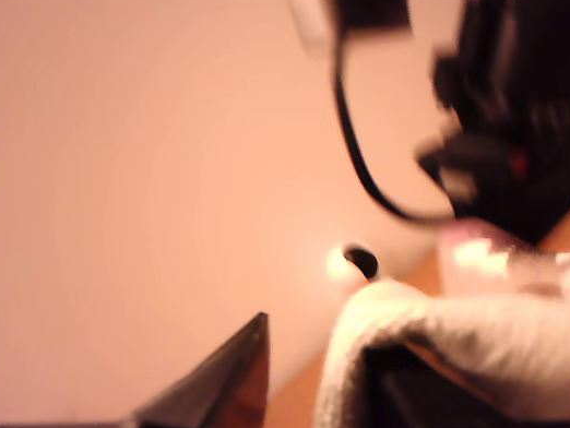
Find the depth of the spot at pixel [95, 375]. 701 mm
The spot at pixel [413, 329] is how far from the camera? 102 mm
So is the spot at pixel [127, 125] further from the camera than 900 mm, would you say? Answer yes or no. No
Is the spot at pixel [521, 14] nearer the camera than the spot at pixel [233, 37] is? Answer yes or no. Yes
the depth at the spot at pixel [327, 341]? 773 mm
